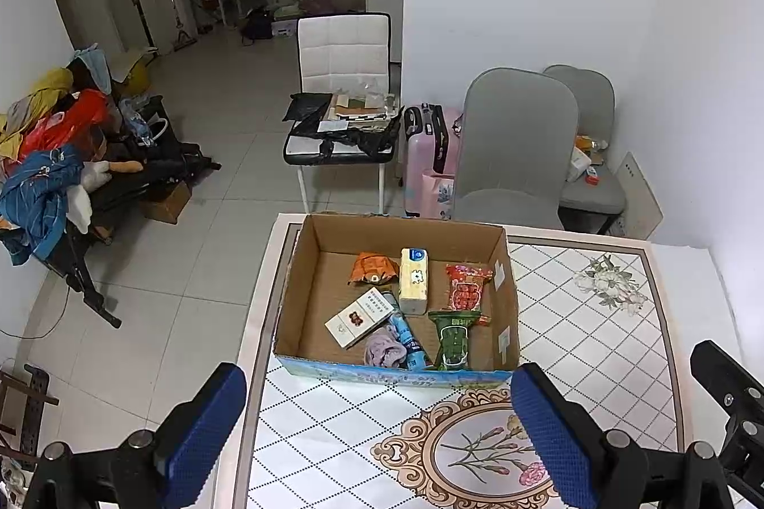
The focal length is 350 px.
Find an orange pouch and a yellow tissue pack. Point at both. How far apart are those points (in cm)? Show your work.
Orange pouch: at (372, 268), depth ≈ 59.7 cm
Yellow tissue pack: at (414, 281), depth ≈ 56.4 cm
Difference across the image ≈ 7.3 cm
Depth difference = 59.7 - 56.4 = 3.3 cm
Distance = √(difference across the image² + depth difference²) = √(7.3² + 3.3²) = 8.0 cm
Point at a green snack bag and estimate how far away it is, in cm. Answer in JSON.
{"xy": [452, 343], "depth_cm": 51.3}
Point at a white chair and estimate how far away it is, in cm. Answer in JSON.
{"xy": [344, 53], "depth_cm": 132.3}
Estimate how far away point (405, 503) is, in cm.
43.5
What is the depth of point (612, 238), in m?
0.69
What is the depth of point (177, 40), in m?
3.33
